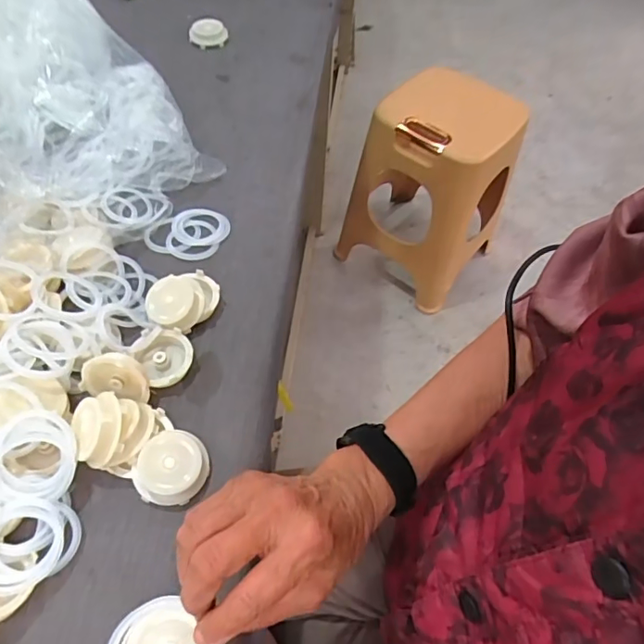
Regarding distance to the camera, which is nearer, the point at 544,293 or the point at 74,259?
the point at 544,293

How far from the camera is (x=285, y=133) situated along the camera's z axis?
2.330 ft

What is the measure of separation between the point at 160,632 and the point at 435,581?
0.162 meters

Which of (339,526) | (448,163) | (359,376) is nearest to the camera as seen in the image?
(339,526)

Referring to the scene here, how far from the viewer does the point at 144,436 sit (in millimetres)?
415

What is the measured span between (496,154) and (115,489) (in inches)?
39.80

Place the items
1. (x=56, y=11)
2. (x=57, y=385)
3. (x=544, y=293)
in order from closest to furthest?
(x=544, y=293)
(x=57, y=385)
(x=56, y=11)

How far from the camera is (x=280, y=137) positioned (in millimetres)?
705

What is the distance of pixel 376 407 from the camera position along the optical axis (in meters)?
1.247

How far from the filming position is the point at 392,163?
1.180m

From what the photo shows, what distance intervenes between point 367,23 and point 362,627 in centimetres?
254.8

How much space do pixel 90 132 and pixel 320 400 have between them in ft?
2.521

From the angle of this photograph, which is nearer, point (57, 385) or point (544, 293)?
point (544, 293)

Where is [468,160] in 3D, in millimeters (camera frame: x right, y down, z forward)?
(303, -334, 1071)

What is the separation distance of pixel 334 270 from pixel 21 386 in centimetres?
113.2

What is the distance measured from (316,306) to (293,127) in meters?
0.690

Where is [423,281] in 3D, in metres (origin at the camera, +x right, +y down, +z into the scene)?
(0.267, -0.108, 1.367)

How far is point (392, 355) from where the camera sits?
1329mm

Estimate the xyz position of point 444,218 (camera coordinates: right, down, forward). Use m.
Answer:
(0.280, -0.237, 1.183)

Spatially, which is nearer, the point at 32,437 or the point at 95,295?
the point at 32,437

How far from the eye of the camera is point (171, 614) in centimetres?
30.5

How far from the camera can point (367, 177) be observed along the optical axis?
1221 millimetres

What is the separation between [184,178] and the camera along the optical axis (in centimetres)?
61.3
